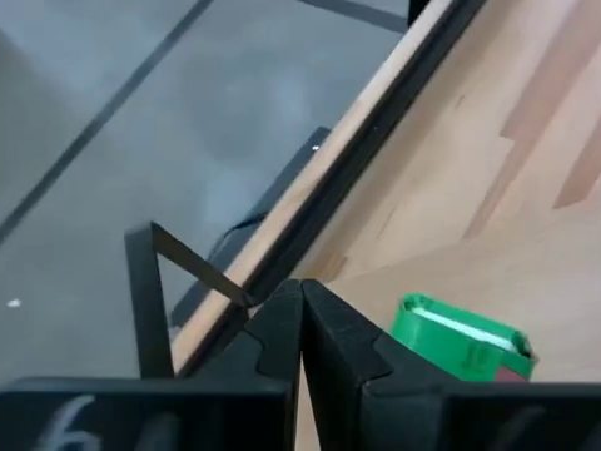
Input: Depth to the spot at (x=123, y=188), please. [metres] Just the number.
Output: 1.452
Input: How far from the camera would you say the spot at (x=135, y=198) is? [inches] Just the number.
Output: 56.0
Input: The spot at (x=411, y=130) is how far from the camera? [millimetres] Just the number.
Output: 340
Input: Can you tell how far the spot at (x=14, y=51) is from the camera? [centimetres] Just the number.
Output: 190.6
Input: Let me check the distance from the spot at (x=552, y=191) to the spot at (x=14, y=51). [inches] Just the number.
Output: 95.5
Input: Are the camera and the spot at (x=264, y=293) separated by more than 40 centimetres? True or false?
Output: false
